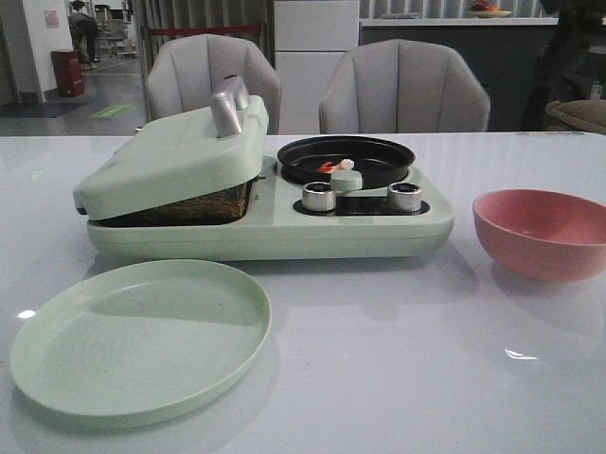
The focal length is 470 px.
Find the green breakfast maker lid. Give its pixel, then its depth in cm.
(185, 159), 40.6 cm
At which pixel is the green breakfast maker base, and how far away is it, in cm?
(276, 226), 42.7 cm
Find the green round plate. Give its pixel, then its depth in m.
(150, 342), 0.353 m
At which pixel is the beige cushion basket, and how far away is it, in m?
(578, 114), 1.605 m
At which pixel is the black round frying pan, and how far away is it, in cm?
(382, 163), 61.2 cm
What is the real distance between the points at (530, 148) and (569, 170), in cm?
13.0
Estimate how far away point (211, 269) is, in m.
0.429
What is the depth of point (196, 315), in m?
0.387
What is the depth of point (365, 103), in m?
1.398
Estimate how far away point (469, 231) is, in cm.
55.3
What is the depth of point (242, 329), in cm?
37.2
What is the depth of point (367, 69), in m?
1.402
